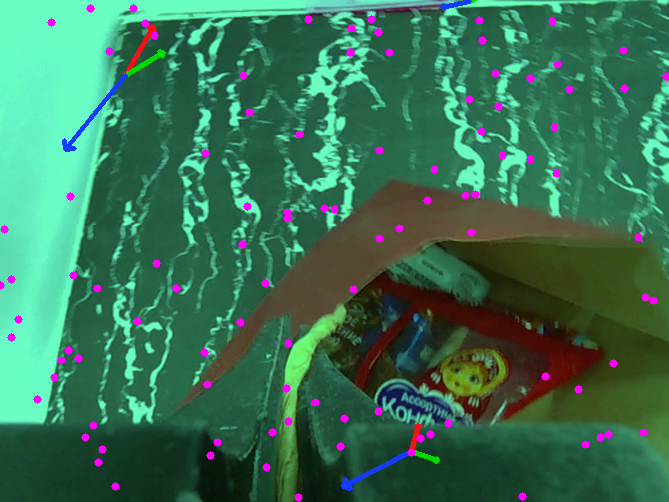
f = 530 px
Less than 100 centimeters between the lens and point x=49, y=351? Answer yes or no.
yes

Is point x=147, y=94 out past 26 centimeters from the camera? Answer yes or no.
yes

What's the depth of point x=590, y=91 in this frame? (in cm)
The distance from the camera to point x=590, y=91 comes out to 52.6 centimeters.

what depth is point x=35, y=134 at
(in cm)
The camera sees point x=35, y=134 at a depth of 49.6 centimeters.

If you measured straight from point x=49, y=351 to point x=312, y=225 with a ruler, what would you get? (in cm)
The real-world distance between point x=49, y=351 and point x=312, y=225 is approximately 28.6 centimeters.

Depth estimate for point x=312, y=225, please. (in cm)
From where the picture was taken, point x=312, y=225 is about 51.0 centimeters away.

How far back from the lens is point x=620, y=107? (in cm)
From where the picture was taken, point x=620, y=107 is about 51.8 centimeters away.

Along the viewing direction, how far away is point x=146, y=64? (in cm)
Point x=146, y=64 sits 59.0 centimeters from the camera.

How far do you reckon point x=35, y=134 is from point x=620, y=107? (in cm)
A straight line from point x=35, y=134 to point x=620, y=107 would be 56.5 centimeters long.

